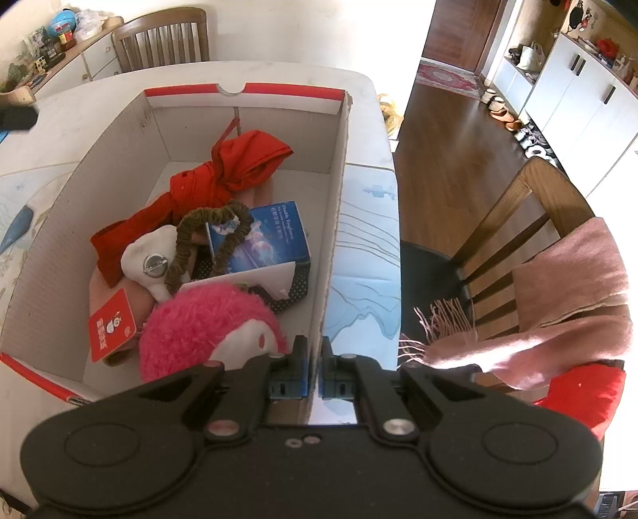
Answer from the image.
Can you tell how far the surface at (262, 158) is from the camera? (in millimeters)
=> Approx. 231mm
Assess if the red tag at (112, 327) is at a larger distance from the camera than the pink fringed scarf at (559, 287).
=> No
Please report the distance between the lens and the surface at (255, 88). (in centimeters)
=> Approx. 22.7cm
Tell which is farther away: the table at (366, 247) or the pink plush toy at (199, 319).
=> The table
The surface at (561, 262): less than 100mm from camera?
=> No
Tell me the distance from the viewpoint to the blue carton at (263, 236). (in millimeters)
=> Approx. 226mm
